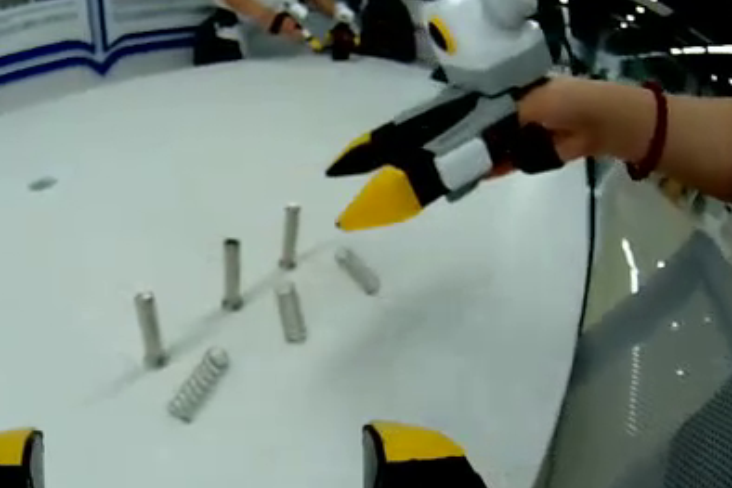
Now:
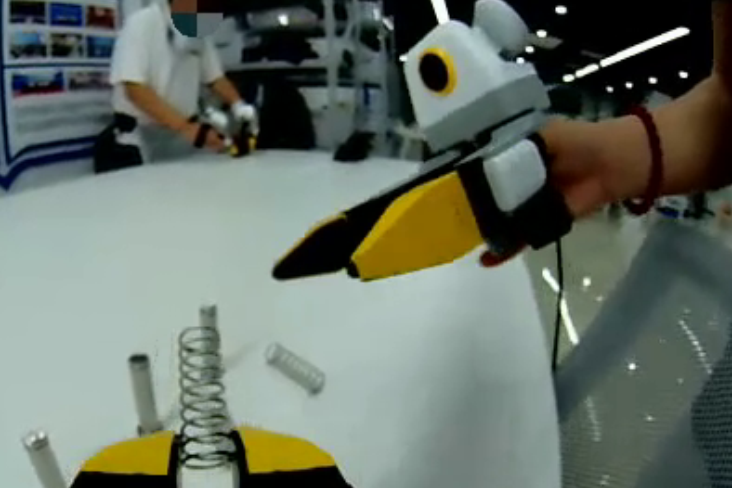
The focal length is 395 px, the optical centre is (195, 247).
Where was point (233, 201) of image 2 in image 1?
[328, 107]
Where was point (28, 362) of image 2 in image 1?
[131, 239]
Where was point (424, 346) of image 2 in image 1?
[474, 276]
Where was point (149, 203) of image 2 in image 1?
[247, 100]
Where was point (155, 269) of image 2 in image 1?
[249, 165]
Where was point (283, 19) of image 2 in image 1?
out of view
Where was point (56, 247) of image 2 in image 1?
[157, 137]
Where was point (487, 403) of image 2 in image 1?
[513, 343]
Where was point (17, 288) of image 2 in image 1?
[121, 173]
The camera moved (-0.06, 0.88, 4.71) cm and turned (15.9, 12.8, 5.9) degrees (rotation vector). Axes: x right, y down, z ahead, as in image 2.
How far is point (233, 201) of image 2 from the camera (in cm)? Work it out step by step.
In image 1: (328, 107)
Lens distortion: too large to triangulate
Depth: about 81.9 cm
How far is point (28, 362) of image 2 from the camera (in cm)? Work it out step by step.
In image 1: (131, 239)
Lens distortion: too large to triangulate
Depth: about 29.9 cm
